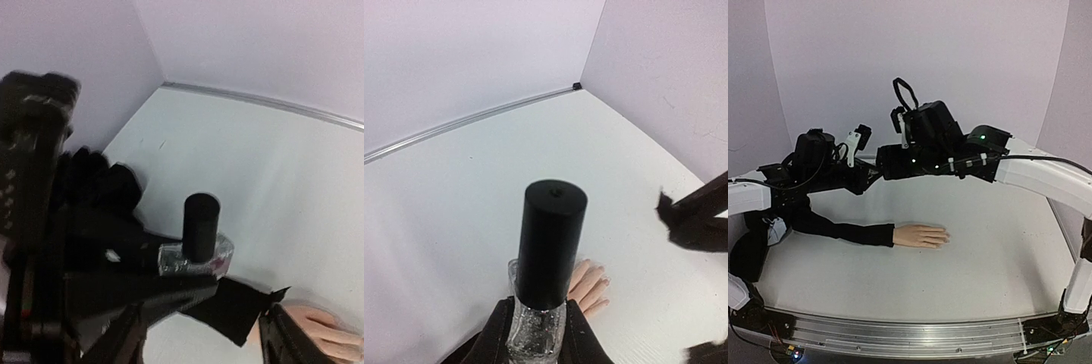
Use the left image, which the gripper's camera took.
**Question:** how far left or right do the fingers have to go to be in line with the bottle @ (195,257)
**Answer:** The TCP must translate sideways to align with the bottle @ (195,257), by 0.7 cm to the left.

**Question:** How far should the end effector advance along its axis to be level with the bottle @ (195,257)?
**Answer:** In the gripper's forward direction, the gap from the tips to the bottle @ (195,257) measures 3.2 cm.

